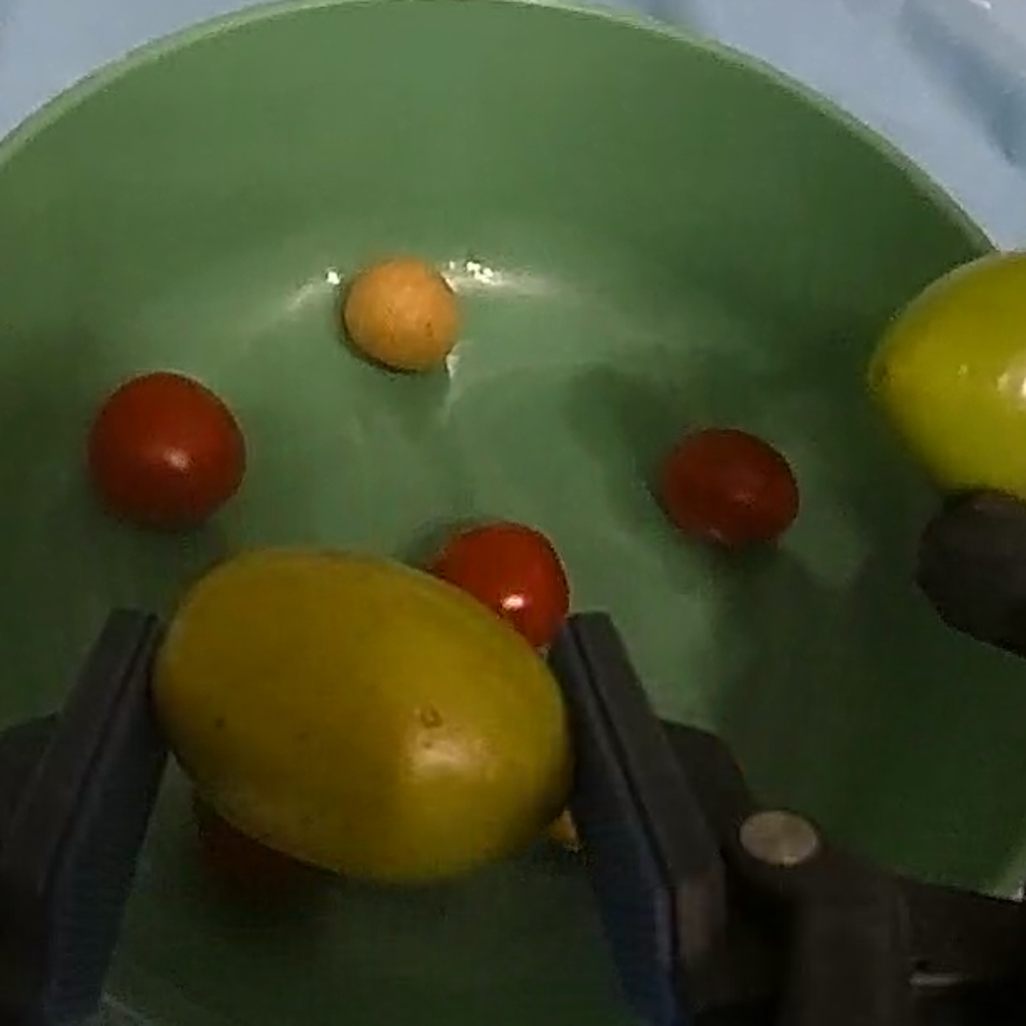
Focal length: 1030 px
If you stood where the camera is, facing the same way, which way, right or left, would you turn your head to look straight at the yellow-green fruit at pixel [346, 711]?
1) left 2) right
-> 1)
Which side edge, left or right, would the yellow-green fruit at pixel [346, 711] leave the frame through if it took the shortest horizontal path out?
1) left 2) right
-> 1)
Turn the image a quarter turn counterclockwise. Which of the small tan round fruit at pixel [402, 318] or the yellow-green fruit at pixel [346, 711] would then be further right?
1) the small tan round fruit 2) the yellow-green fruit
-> 2)
